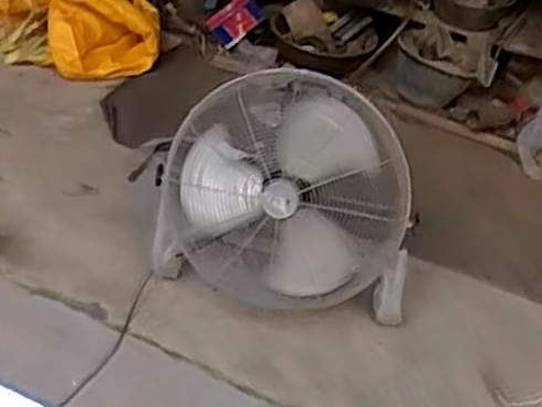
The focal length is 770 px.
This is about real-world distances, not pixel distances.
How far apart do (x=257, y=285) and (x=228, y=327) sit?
0.125 meters

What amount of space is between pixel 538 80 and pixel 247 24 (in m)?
1.021

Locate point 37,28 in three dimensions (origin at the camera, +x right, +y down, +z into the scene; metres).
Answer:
(-0.802, -0.604, 2.679)

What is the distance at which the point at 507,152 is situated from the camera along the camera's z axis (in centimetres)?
242.8

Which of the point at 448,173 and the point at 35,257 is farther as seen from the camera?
the point at 448,173

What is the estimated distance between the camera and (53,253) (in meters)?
2.059

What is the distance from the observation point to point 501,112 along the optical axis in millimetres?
2540

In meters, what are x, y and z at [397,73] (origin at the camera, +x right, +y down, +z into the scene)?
(0.416, -0.429, 2.527)

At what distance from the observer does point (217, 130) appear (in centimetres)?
179.6

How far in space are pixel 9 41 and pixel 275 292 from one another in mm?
1422

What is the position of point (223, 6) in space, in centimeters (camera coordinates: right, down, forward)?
(-16.8, -70.2, 275.0)

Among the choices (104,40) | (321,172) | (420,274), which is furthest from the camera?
(104,40)

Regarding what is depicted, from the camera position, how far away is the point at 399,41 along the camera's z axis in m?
2.478

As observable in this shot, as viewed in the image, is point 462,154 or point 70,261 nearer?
point 70,261

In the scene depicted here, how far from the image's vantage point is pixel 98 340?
6.195 ft

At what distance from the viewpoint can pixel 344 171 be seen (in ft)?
5.479

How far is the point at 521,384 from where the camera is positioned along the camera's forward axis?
5.811 feet

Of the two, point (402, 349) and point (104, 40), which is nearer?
point (402, 349)

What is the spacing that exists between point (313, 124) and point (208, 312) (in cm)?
54.5

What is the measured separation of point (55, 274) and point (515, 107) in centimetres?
156.5

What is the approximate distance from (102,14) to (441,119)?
1196mm

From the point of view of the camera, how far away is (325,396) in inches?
72.83

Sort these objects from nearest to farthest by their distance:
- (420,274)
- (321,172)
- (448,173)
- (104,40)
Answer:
(321,172) → (420,274) → (448,173) → (104,40)
